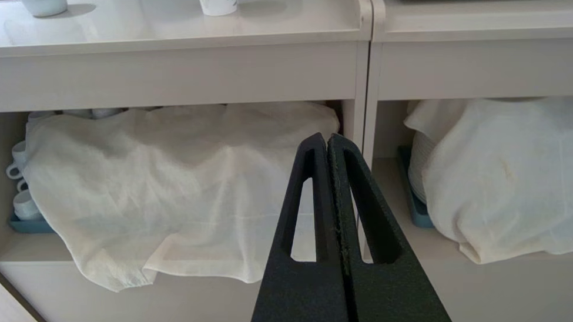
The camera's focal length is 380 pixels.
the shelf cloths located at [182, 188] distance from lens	80.7cm
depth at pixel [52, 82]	56.9cm
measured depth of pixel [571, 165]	71.4cm
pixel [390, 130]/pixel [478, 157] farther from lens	Pixel [390, 130]
